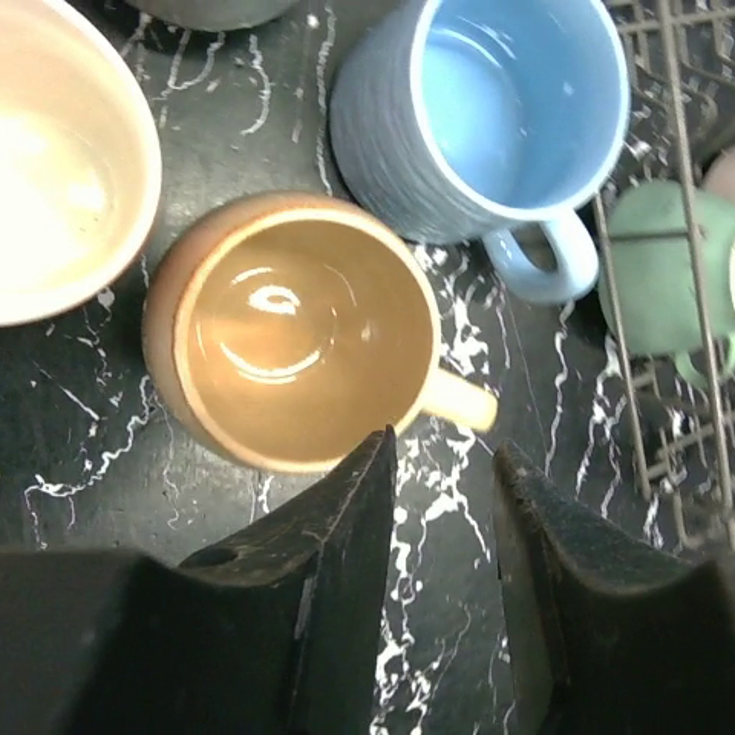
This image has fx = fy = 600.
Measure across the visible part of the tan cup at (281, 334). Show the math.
True span ≈ 9.3 cm
Edges: (148, 368), (432, 297)
Apparent span = √((432 - 148)² + (368 - 297)²) = 293 px
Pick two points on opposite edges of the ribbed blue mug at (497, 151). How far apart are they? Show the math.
True span ≈ 11.8 cm
Edges: (334, 151), (620, 151)
Apparent span = 620 - 334 = 286 px
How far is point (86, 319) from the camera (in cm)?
23.8
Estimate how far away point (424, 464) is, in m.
0.312
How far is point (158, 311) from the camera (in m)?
0.180
